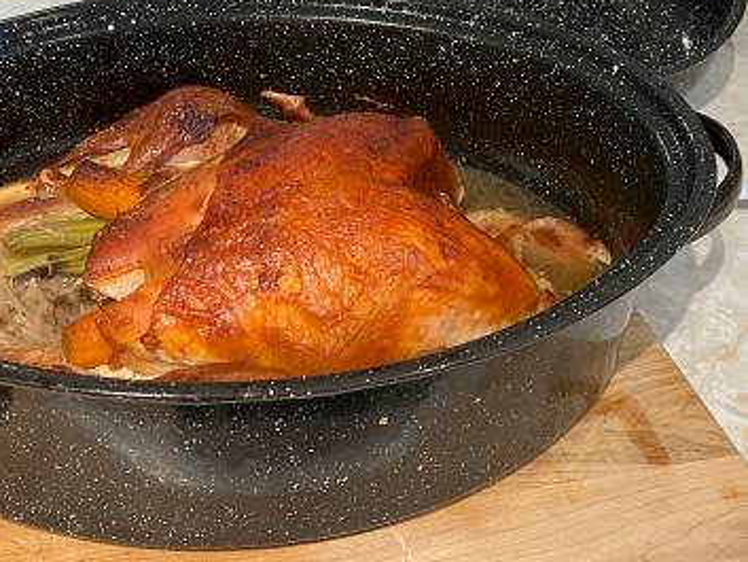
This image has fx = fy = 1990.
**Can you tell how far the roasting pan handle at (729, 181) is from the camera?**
944 millimetres

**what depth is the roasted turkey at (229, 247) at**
942 millimetres

